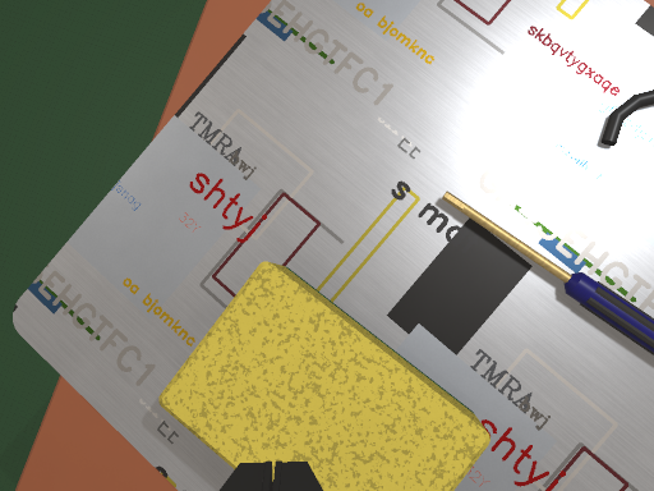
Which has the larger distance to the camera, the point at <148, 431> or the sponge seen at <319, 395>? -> the point at <148, 431>
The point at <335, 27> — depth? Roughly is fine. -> 261 millimetres
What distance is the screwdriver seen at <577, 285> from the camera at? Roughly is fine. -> 228 millimetres
